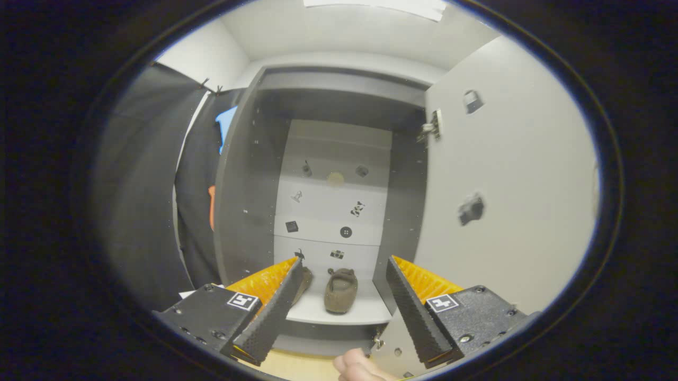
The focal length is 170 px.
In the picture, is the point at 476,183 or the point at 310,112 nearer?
the point at 476,183

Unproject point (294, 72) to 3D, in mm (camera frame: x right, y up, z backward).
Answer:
(-112, 314, -279)

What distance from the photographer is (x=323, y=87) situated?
11.56 inches

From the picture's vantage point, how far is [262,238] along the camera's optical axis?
1.391 ft

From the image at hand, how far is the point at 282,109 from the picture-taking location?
0.424 m

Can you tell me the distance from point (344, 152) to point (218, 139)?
2.206 ft

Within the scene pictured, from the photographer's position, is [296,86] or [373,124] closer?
[296,86]

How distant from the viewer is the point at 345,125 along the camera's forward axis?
547 millimetres

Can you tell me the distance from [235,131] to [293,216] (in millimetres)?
356

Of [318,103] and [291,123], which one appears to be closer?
[318,103]

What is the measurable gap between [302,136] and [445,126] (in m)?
0.445

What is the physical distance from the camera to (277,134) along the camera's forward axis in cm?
44.2

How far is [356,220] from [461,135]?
42.1cm

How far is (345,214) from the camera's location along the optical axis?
54.0 cm

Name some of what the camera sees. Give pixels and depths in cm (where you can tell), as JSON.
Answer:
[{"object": "hinge", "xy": [431, 128], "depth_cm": 28.6}, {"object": "brown shoe", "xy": [341, 290]}, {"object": "grey shoe cabinet", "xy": [249, 174], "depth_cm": 32.7}, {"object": "black cloth wall", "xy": [148, 185]}]

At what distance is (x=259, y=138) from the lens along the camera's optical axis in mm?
345

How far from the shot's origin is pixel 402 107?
1.121 feet

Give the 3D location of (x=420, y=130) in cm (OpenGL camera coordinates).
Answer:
(17.6, 16.3, -34.2)
